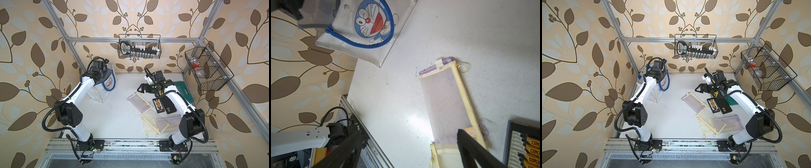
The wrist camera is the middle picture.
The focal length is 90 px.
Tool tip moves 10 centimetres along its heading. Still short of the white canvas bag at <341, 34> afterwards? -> yes
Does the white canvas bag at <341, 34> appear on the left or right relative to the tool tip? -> left
